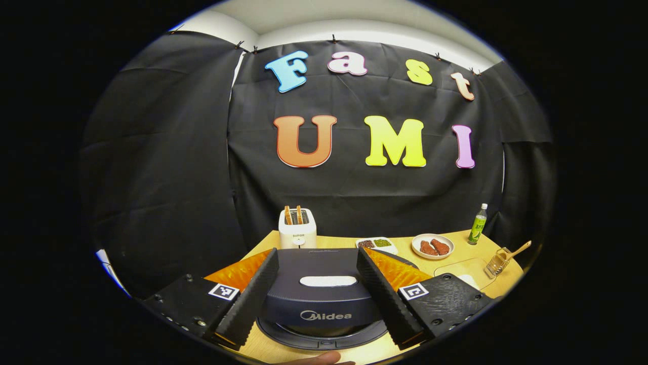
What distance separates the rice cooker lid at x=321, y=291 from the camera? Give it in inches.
3.9 inches
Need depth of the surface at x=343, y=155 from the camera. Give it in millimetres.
778 millimetres
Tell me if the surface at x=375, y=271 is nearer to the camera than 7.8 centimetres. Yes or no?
no
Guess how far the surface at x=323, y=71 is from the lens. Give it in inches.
27.3 inches
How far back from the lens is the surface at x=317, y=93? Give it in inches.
28.7 inches
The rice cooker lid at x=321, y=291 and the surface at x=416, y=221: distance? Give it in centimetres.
88.9 centimetres
